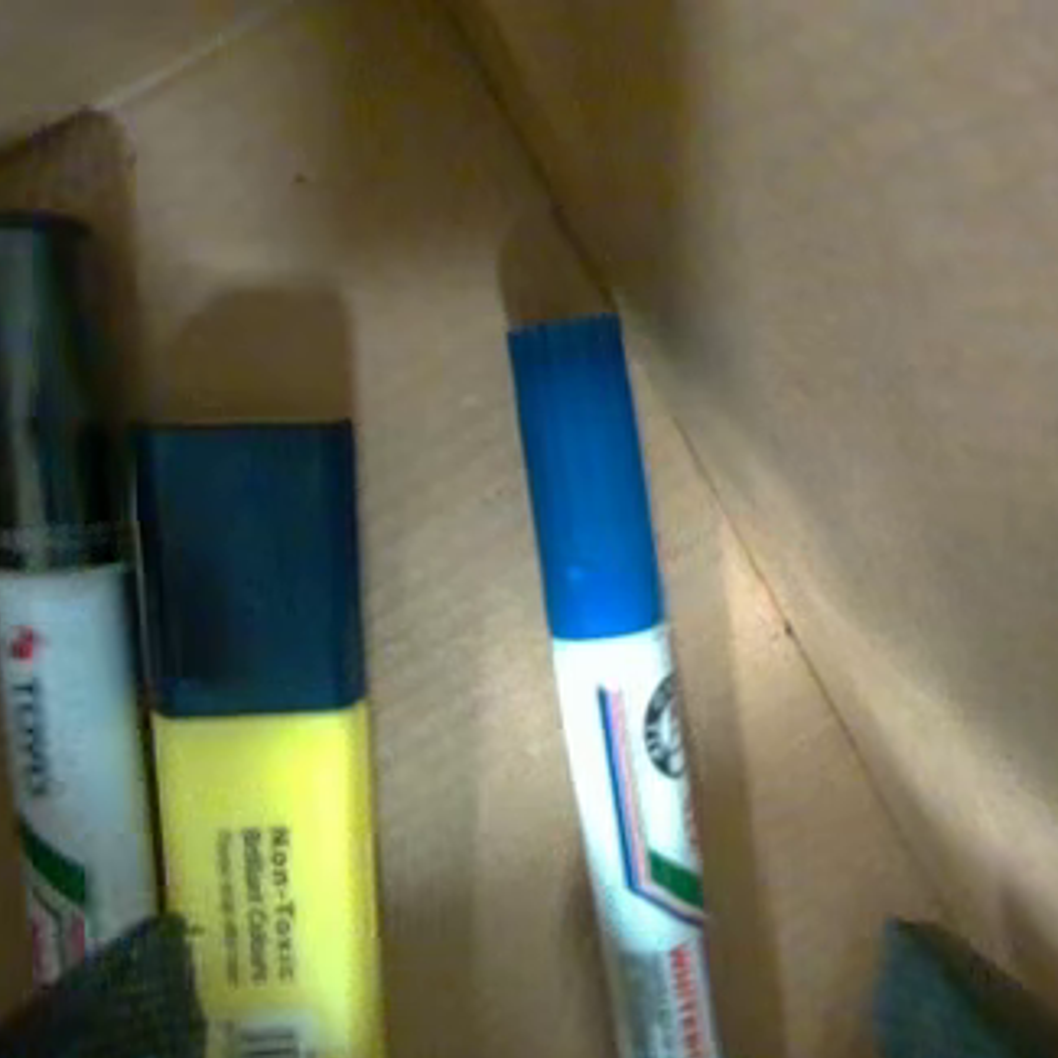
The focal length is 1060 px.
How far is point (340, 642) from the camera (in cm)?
12.3
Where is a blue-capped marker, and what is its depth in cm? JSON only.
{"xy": [613, 672], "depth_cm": 12.9}
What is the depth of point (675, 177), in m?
0.10
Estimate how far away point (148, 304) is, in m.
0.12
